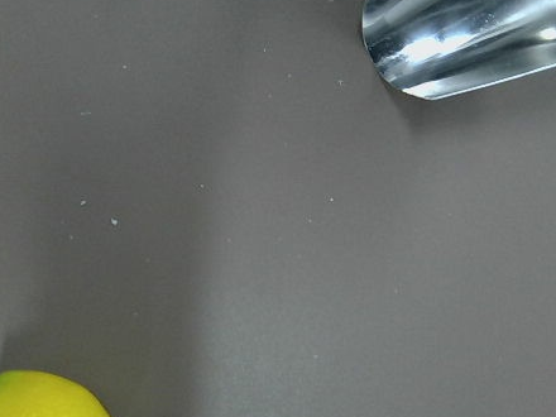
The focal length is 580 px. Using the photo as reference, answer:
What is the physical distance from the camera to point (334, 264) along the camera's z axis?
1.066 feet

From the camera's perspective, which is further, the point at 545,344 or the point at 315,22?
the point at 545,344

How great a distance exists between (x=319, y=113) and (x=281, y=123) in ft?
0.070

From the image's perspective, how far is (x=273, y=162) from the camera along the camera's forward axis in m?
0.318

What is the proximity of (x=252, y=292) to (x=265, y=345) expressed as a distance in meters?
0.031

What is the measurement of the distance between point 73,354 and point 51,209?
0.269ft

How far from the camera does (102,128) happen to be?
31.5cm

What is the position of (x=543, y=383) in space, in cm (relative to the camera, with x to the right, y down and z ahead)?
(15.0, 9.8, 33.4)

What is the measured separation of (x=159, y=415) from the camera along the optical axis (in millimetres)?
334

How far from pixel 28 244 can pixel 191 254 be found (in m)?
0.090

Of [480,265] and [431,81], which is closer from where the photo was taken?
[431,81]

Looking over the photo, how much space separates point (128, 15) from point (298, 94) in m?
0.100

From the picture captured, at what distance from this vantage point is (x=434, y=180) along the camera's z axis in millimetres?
320

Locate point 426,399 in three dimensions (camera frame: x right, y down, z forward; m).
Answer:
(0.083, 0.108, 0.335)

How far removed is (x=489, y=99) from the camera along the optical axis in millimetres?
315

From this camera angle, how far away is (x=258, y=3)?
1.010 feet

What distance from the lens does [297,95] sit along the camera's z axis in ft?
1.030

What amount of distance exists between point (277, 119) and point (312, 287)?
0.311 feet

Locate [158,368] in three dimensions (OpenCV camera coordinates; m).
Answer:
(-0.067, 0.089, 0.330)

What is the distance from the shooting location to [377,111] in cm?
31.5

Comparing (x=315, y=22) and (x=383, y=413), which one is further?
(x=383, y=413)
